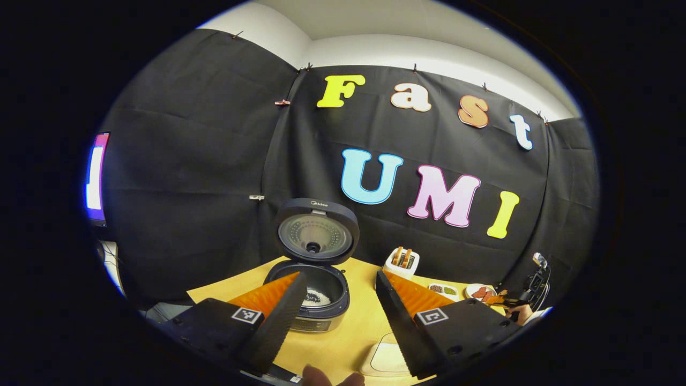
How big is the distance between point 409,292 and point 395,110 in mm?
1004

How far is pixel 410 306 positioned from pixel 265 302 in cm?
9.3

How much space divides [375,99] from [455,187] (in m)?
0.73

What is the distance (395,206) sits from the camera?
34.15 inches

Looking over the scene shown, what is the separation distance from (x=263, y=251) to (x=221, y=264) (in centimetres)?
35.2

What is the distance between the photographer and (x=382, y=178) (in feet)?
2.90

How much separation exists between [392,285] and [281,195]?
1083 millimetres

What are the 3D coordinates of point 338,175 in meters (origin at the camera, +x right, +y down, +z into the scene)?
(-0.029, -0.142, 0.972)

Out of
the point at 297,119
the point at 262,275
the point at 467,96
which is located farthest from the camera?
the point at 297,119

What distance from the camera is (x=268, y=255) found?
109.7cm

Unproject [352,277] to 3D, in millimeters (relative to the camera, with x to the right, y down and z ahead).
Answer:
(41, 422, 713)

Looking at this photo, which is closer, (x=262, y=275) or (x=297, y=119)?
(x=262, y=275)

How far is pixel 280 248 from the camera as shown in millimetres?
476

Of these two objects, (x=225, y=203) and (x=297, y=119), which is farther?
(x=297, y=119)

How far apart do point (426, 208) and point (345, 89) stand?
97.5 cm

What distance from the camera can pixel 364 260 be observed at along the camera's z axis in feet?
3.10

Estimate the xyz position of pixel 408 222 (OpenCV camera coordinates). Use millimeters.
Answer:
(337, 151, 848)

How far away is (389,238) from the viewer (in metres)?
0.89

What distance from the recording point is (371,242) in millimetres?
924

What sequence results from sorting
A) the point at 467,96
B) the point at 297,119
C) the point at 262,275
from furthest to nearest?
the point at 297,119 > the point at 467,96 > the point at 262,275

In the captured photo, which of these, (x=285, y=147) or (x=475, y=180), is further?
(x=285, y=147)

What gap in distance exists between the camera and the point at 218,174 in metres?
0.76

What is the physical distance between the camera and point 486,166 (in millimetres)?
671
